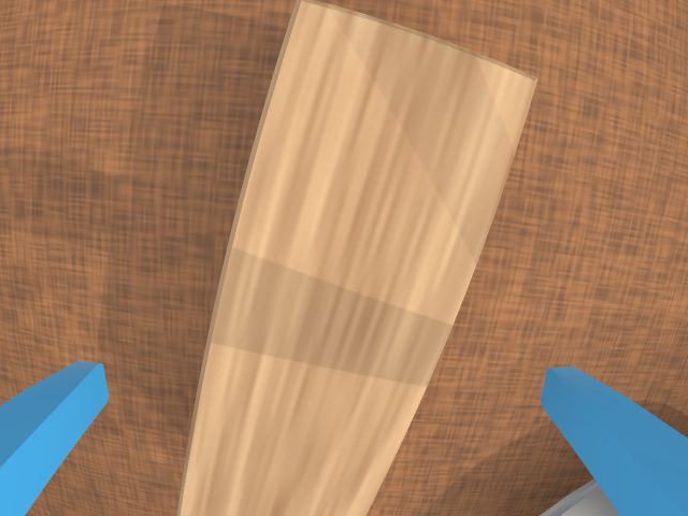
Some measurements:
<question>Tell me the distance from the viewpoint to the block at x=345, y=261. Round it.</question>
<answer>9 centimeters</answer>
<question>What distance is the spot at x=123, y=111 from the camera at? Round it.</question>
<answer>12 centimeters</answer>
<question>What is the distance between the camera and the spot at x=73, y=270? Round it.</question>
<answer>13 centimeters</answer>
